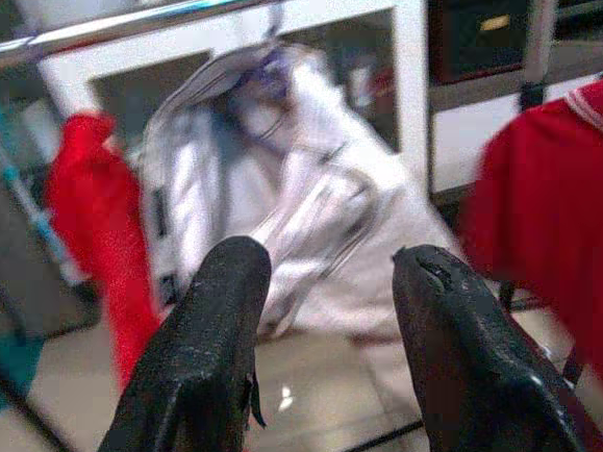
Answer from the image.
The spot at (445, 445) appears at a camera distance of 7.1 centimetres.
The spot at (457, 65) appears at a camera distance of 90.7 centimetres.
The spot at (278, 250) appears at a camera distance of 36.5 centimetres.
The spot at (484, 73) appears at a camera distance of 91.8 centimetres.
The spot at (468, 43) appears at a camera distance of 88.3 centimetres.
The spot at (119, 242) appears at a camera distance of 35.6 centimetres.
